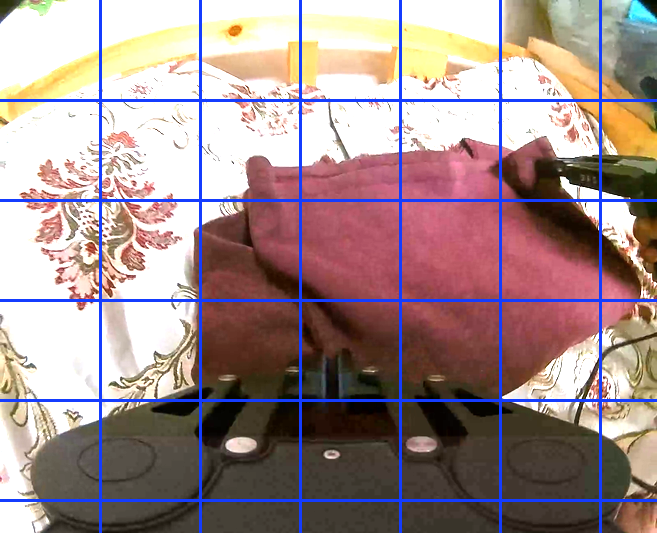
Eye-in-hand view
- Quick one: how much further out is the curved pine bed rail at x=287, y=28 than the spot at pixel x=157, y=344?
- Roughly 154 mm.
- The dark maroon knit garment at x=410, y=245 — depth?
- Estimated at 223 mm.
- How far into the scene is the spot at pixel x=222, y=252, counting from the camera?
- Looks like 212 mm.
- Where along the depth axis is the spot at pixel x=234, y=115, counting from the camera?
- It's about 346 mm away.
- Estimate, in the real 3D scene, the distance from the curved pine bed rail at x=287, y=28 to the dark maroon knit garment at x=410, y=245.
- 392 mm
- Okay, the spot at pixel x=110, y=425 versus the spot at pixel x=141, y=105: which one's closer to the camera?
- The spot at pixel x=110, y=425 is closer to the camera.
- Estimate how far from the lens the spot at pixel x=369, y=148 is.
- The depth is 325 mm.
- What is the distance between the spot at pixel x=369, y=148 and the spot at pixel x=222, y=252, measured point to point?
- Around 211 mm, point to point.
